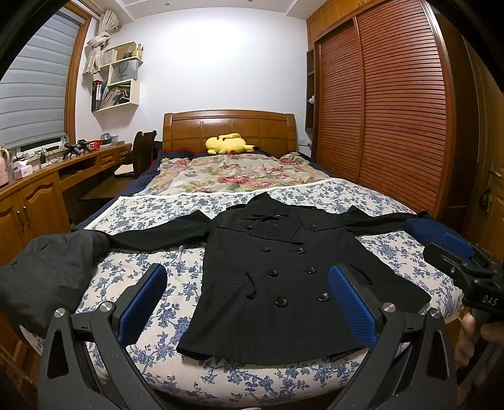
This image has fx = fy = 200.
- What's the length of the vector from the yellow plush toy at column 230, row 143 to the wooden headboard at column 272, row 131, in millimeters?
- Just about 529 mm.
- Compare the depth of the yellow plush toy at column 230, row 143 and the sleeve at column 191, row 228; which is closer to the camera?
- Looks like the sleeve.
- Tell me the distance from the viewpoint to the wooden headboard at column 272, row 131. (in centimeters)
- About 200.4 cm.
